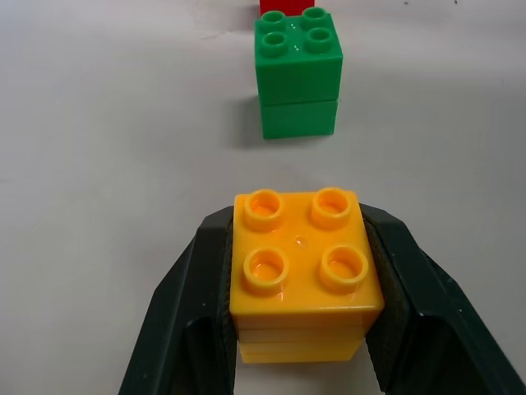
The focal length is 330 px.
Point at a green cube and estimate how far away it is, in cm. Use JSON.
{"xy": [297, 69], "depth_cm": 11.1}
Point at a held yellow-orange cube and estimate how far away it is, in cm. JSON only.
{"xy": [300, 272], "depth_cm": 7.1}
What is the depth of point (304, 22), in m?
0.117
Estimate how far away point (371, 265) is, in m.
0.073
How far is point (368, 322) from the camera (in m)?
0.070
